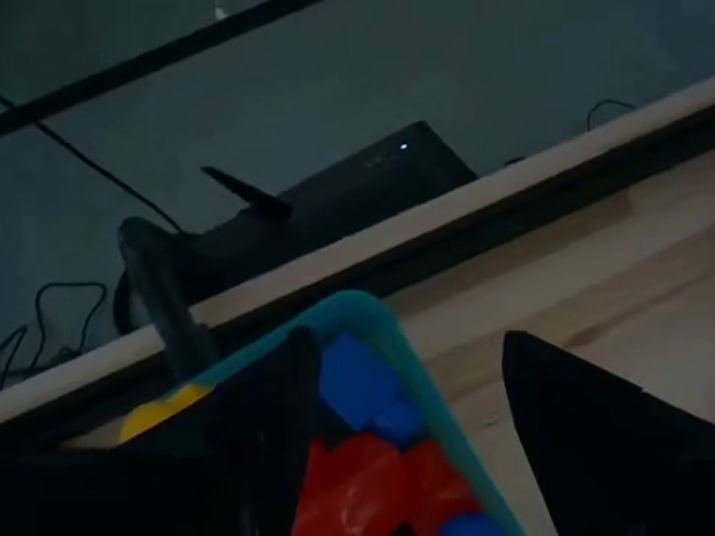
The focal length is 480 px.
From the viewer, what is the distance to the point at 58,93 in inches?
54.42

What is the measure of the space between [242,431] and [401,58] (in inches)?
53.51

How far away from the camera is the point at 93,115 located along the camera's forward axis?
1352 mm

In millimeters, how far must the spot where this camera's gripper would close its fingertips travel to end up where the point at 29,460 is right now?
83

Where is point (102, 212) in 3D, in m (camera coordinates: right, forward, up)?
(-0.662, 1.269, 0.145)

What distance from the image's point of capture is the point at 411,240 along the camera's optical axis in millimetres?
259

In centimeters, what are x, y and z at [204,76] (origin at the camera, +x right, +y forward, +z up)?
(-42.1, 134.7, 52.9)

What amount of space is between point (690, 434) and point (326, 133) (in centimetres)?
125.1

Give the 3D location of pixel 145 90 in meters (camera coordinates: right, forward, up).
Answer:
(-0.588, 1.356, 0.494)

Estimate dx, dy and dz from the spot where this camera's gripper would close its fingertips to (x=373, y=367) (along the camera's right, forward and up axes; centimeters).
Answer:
(-0.6, 12.0, -2.7)

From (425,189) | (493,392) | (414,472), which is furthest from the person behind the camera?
(425,189)

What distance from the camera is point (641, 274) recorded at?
259 millimetres

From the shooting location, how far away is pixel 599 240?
266mm

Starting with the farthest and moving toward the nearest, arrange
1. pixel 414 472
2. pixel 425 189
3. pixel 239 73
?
1. pixel 239 73
2. pixel 425 189
3. pixel 414 472

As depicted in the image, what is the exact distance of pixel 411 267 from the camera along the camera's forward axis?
10.23 inches

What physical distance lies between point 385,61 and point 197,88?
51.9cm

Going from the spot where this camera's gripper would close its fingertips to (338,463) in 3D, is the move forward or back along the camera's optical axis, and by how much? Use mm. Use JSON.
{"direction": "forward", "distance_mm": 101}

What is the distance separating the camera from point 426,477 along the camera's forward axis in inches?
8.40

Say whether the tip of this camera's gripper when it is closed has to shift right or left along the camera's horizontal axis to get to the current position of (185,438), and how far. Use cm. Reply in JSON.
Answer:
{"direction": "left", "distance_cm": 3.5}

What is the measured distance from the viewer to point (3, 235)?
1281mm

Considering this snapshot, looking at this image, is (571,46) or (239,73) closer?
(571,46)

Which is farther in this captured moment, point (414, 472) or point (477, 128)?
point (477, 128)

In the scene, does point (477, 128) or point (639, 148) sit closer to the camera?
point (639, 148)

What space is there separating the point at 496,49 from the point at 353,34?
1.274ft

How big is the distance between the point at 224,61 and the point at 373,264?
50.75 inches

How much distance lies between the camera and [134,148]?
131.0 cm

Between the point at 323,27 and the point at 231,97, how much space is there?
32.4 centimetres
